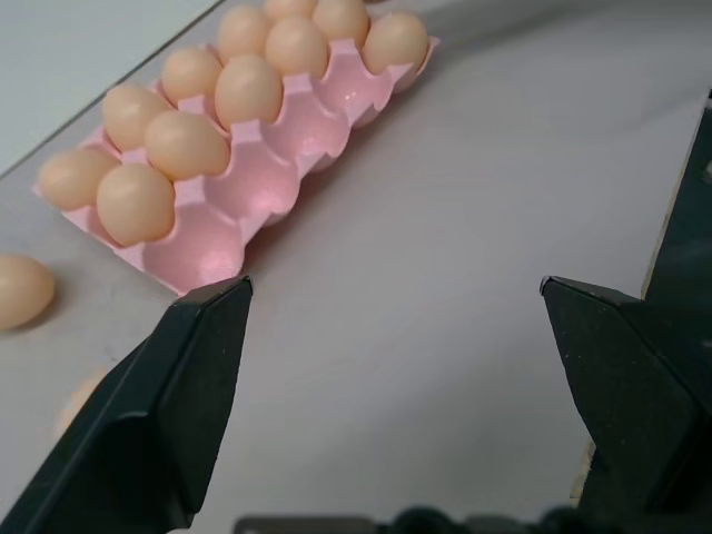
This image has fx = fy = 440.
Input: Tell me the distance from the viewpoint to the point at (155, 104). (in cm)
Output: 24.7 cm.
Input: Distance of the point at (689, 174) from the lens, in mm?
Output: 235 mm.
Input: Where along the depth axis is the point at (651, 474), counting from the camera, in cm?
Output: 6.6 cm.
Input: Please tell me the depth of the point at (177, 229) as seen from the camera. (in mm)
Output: 222 mm.
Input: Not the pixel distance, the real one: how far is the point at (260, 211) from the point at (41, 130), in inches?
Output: 7.8 in.
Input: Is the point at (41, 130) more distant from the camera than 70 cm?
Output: Nope.
